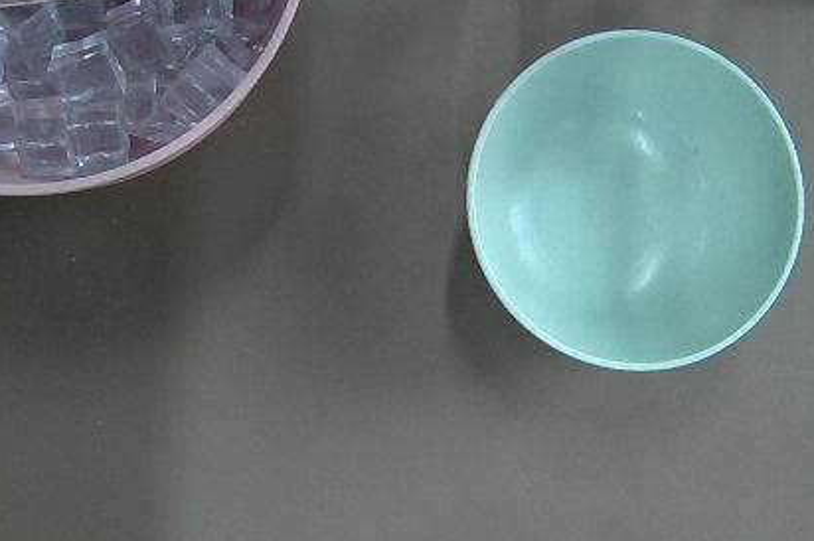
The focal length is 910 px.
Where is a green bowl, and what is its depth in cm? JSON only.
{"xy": [639, 180], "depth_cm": 40.6}
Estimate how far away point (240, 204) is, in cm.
40.3
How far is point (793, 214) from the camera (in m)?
0.36
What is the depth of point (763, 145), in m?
0.37
